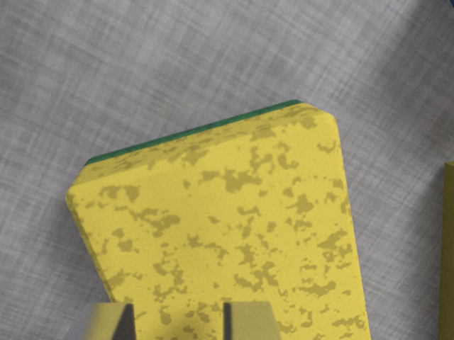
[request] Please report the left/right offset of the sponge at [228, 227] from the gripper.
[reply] 0.4 inches right
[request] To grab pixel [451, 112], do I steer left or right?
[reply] right
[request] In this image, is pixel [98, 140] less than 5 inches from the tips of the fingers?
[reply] yes
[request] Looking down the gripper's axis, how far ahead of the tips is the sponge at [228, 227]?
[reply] ~0.6 inches
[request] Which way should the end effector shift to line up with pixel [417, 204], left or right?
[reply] right
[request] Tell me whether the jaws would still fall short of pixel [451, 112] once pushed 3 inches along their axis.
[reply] no
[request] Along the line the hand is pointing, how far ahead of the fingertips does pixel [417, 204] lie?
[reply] ~2.0 inches
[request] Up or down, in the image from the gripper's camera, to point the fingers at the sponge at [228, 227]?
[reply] up
